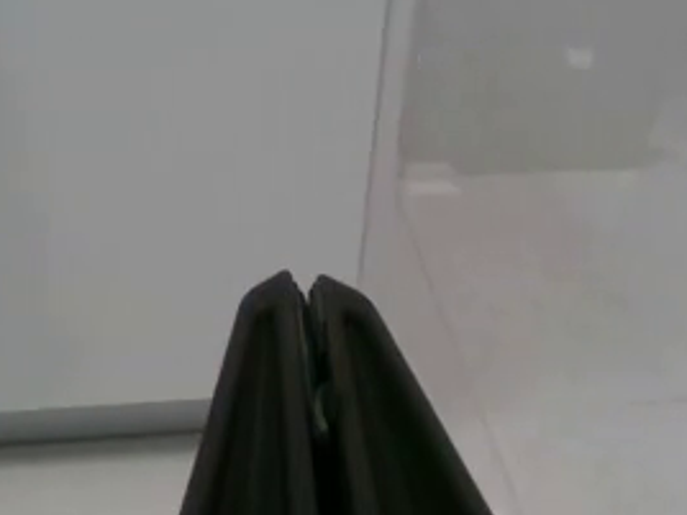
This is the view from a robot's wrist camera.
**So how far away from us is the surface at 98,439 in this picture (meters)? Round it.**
0.87 meters

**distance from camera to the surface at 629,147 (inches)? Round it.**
57 inches

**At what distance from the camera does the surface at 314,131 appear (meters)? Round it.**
0.64 meters

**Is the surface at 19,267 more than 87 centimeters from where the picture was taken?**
No

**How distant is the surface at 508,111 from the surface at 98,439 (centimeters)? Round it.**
84 centimeters

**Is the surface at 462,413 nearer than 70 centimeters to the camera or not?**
No

